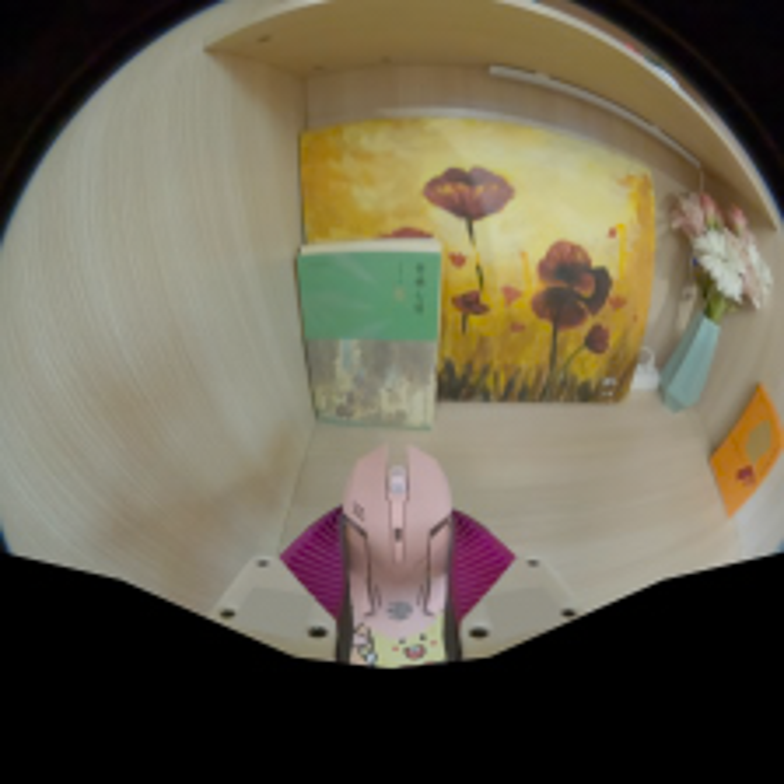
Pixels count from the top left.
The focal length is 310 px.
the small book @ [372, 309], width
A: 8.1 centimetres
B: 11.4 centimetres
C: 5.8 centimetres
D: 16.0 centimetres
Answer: D
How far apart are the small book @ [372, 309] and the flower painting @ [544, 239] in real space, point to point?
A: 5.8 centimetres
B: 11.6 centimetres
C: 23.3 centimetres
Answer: C
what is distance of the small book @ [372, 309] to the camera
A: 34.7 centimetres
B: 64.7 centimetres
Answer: A
